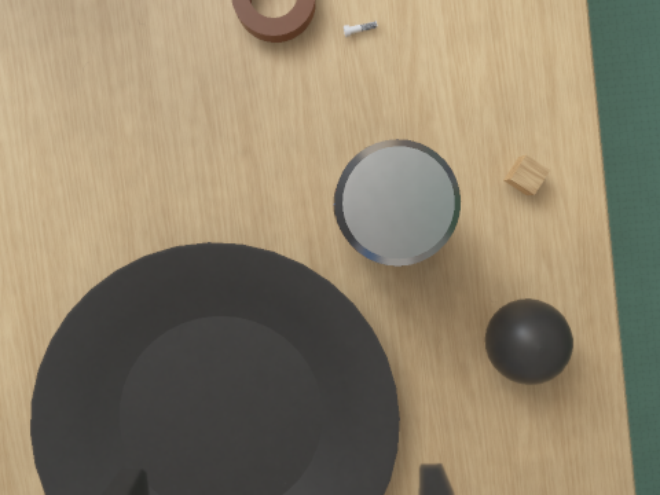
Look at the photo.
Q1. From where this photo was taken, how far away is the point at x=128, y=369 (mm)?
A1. 477 mm or so.

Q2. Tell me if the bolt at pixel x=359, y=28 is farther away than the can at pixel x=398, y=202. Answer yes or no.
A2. Yes

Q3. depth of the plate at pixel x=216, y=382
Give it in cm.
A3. It's about 47.8 cm away.

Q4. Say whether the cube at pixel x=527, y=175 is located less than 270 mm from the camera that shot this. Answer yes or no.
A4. No

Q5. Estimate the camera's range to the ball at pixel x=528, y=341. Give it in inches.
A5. The camera is 16.7 in from the ball at pixel x=528, y=341.

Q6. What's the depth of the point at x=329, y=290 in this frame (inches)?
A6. It's about 17.9 in away.

